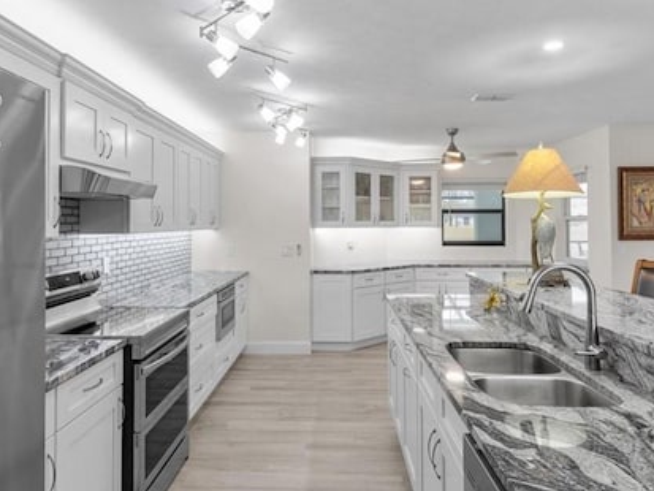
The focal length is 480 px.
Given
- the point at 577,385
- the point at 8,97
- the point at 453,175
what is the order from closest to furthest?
the point at 8,97
the point at 577,385
the point at 453,175

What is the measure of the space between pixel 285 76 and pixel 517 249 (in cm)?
493

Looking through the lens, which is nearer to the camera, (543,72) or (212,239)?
(543,72)

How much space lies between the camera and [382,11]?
2418 mm

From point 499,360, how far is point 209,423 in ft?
7.38

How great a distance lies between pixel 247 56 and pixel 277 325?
3280mm

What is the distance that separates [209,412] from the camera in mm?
3777

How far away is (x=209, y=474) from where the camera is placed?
2.84m

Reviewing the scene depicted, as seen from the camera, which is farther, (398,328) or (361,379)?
(361,379)

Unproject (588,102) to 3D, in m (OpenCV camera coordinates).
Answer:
(2.33, -1.29, 4.30)

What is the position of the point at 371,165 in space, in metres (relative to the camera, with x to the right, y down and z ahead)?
(0.56, -1.03, 6.13)

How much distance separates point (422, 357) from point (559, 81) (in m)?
2.72

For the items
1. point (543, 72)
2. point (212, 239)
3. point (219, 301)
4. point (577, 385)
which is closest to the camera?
point (577, 385)

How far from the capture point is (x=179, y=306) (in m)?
3.07

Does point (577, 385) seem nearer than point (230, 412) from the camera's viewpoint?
Yes

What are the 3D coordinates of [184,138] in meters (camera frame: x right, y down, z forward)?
(-1.22, -0.92, 4.01)

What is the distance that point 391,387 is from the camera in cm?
338

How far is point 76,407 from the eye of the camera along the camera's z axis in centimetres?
184

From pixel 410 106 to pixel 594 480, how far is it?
3814 millimetres

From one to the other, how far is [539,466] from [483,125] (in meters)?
4.66

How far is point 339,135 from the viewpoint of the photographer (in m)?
5.72

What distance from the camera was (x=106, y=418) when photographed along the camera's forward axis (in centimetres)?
211

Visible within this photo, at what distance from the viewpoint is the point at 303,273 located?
5.49 m
